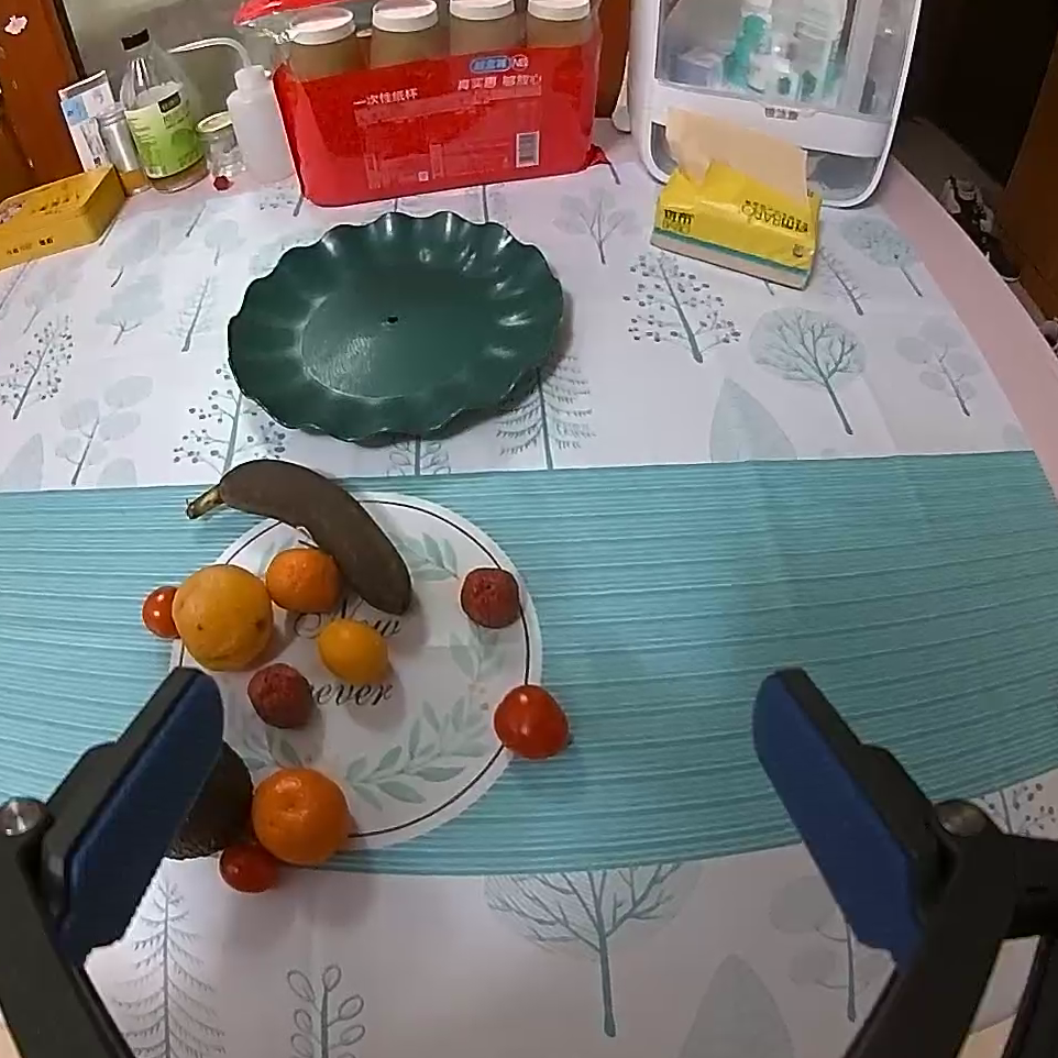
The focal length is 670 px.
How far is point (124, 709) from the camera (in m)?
0.324
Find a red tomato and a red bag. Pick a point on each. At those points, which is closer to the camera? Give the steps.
Red tomato: at (530, 725), depth ≈ 29.1 cm
Red bag: at (499, 114), depth ≈ 53.7 cm
Depths: 29.1 < 53.7
Closer: red tomato
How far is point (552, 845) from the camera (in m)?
0.281
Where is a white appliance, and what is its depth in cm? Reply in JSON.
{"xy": [695, 20], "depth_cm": 50.0}
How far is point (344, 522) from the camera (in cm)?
35.5
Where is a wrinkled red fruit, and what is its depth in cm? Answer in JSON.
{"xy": [487, 591], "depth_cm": 33.4}
